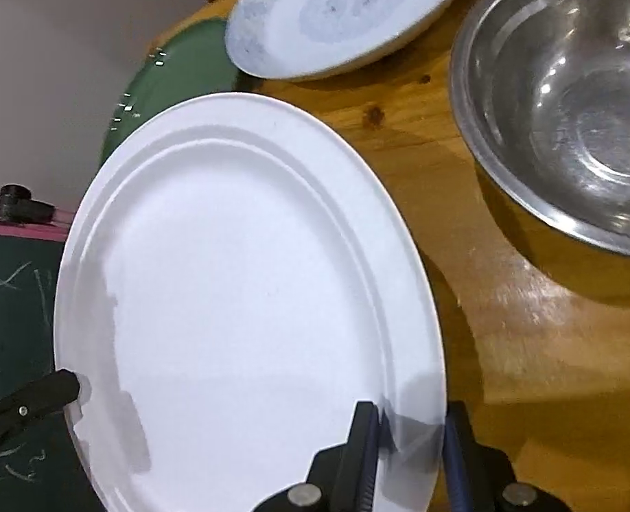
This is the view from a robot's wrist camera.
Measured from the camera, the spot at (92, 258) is 20.7 cm away.
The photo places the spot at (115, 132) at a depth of 35.7 cm.
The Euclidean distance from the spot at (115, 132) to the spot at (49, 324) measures 33.2 cm.
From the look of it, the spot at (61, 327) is 21.1 cm from the camera.
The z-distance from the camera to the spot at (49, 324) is 52.3 cm.
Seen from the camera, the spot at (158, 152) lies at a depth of 17.7 cm.
